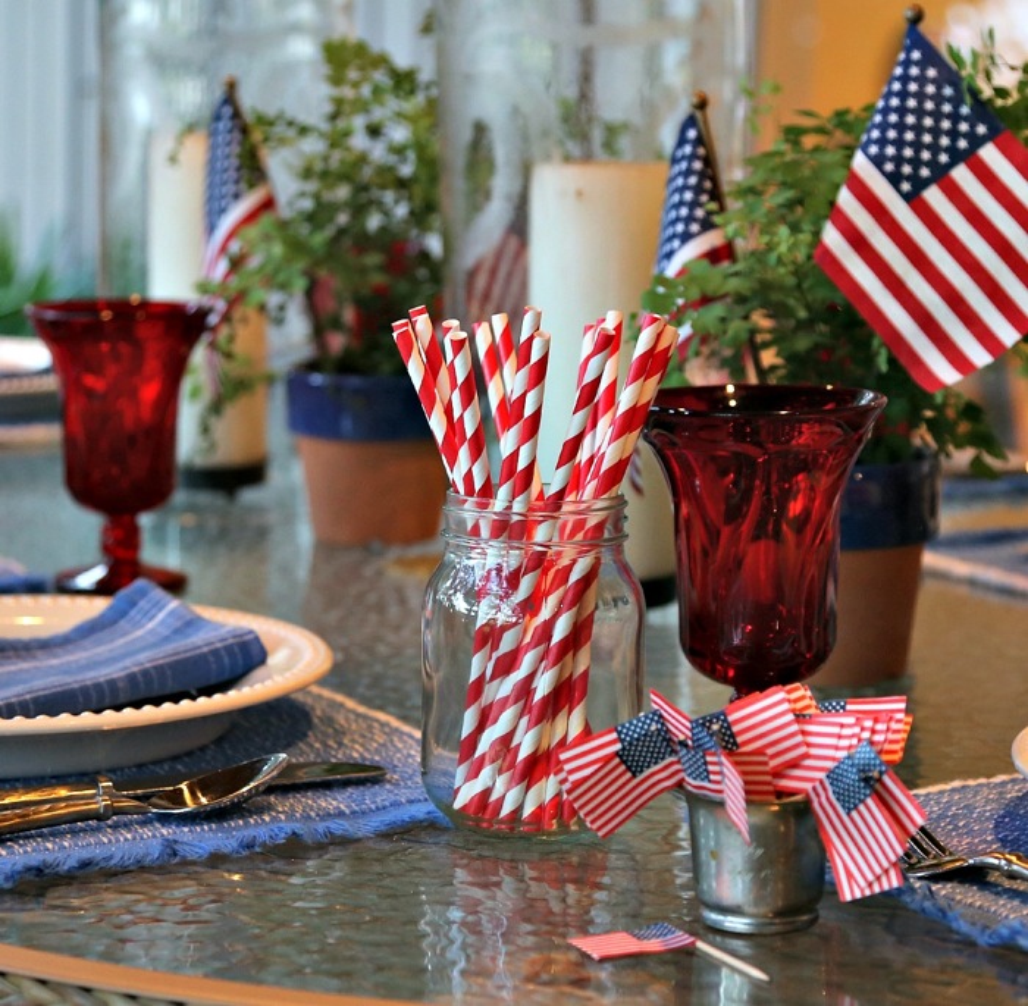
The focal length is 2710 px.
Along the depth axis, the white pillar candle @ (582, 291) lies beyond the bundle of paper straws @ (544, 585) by 0.45 m.
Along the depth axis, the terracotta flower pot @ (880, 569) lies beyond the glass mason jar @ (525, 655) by 0.25 m.
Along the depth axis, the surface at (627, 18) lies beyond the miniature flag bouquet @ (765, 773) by 0.59 m.
